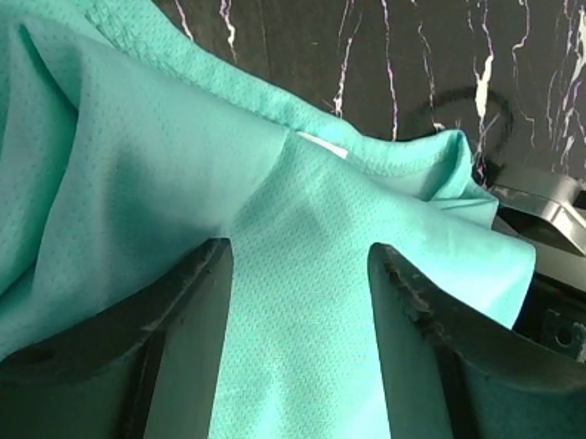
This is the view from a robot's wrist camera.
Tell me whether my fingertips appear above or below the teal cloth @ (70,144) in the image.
below
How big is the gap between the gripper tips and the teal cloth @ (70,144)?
6.4 cm
